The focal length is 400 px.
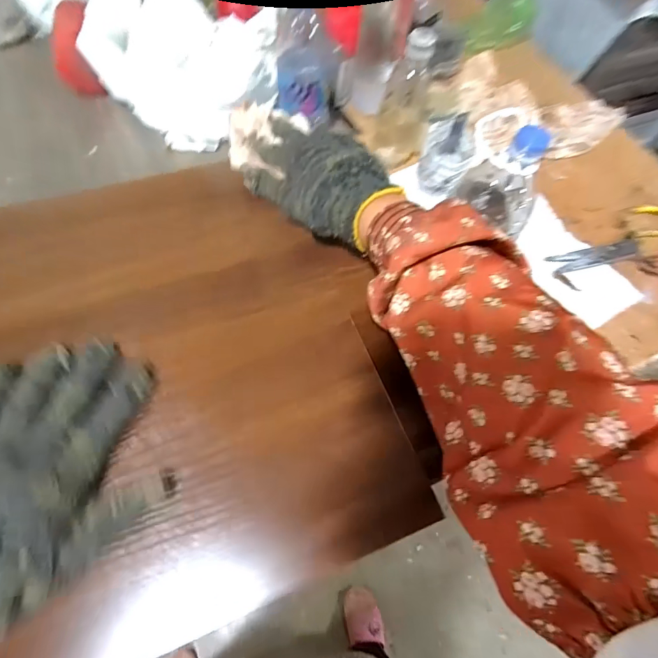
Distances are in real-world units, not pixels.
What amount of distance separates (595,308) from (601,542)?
43.1 cm

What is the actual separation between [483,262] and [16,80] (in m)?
0.721

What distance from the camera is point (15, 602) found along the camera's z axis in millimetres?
193

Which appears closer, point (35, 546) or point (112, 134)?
point (35, 546)

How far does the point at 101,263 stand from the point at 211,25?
0.468 metres

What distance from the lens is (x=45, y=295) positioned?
29.9cm

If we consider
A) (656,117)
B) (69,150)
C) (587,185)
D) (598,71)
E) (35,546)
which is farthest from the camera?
(656,117)

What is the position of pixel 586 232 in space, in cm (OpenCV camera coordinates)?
(35.6, -13.3, 54.7)

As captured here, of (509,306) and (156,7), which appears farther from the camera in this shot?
(156,7)

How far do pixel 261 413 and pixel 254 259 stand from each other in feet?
0.422

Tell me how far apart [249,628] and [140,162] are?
1.087 meters

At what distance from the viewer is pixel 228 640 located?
3.281 feet

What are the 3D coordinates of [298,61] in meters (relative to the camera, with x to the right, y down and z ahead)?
(-0.038, -0.337, 0.499)

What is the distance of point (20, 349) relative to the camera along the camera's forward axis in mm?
279

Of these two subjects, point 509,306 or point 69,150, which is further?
point 69,150

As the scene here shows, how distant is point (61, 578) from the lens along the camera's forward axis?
20.4cm

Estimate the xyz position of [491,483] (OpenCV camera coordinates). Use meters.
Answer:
(0.082, 0.078, 0.199)

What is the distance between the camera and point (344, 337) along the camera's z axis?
304mm

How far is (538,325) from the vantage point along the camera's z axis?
205 mm

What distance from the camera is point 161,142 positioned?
571 mm

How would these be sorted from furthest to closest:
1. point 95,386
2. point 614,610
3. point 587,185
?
point 587,185 > point 95,386 > point 614,610

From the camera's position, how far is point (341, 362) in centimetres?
29.4

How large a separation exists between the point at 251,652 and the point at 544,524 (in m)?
1.138
